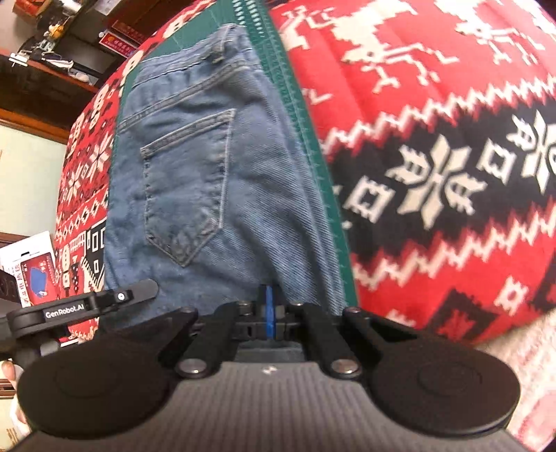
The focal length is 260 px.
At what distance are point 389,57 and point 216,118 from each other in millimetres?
153

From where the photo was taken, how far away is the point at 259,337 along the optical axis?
9.5 centimetres

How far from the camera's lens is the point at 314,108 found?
183 mm

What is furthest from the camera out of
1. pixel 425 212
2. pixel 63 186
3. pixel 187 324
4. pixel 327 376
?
pixel 63 186

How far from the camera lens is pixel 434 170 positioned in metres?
0.136

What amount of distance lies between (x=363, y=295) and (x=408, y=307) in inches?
1.18

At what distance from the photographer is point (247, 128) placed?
0.187 m

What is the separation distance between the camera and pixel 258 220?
17.4 cm

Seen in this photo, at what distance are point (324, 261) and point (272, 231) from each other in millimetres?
40

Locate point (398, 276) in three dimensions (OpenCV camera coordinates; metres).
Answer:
(0.078, 0.029, 0.140)

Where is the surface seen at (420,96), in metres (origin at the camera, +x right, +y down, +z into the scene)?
(0.107, -0.094, 0.142)

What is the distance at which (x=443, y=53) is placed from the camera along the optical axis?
132 millimetres

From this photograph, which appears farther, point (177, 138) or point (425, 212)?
point (177, 138)

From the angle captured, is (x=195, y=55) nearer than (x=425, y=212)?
No

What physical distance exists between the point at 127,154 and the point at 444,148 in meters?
0.302

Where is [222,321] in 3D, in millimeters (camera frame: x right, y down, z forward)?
(-16, 31, 82)

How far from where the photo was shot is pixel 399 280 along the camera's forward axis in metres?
0.140

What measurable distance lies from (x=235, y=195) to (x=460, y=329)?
17.8 centimetres

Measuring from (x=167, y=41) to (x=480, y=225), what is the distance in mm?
491

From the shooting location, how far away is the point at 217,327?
77 millimetres

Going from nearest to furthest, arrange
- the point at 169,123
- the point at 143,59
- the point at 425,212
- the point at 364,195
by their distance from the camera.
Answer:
the point at 425,212, the point at 364,195, the point at 169,123, the point at 143,59

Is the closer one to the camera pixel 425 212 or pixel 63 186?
pixel 425 212

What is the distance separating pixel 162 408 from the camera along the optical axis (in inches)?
1.52
